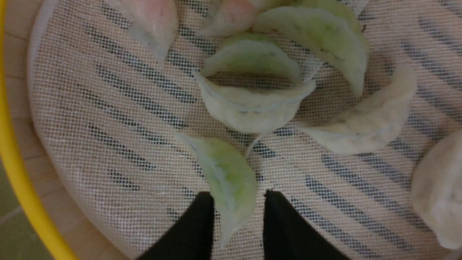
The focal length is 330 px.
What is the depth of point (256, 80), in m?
0.172
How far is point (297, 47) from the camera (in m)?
0.168
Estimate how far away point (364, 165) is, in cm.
17.7
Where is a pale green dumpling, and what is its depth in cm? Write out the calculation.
Position in the image: (249, 53)
Edges: (251, 73), (254, 33)
Apparent size = √((254 − 251)² + (73 − 33)²) = 40 px
Actual size ≈ 2.0 cm
Distance from the camera = focal length × actual size ÷ apparent size = 330 × 2.0 ÷ 40 = 16.5 cm
